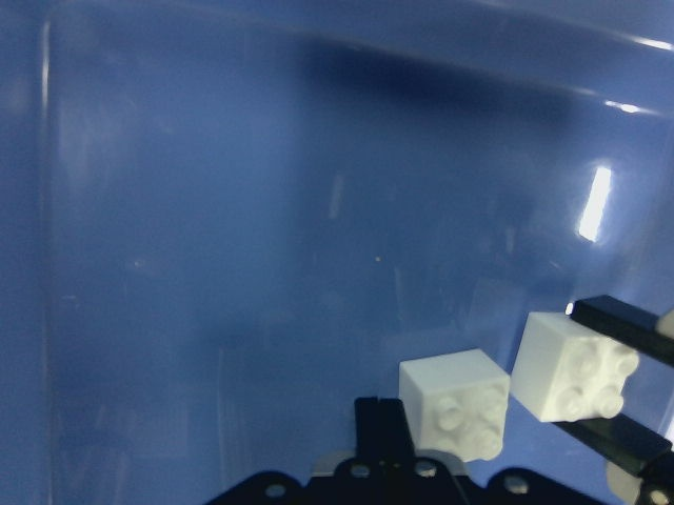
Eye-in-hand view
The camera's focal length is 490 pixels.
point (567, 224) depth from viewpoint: 7 in
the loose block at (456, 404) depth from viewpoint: 6 in
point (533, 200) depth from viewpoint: 7 in
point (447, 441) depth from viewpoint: 6 in
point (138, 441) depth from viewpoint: 6 in
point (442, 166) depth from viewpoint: 6 in
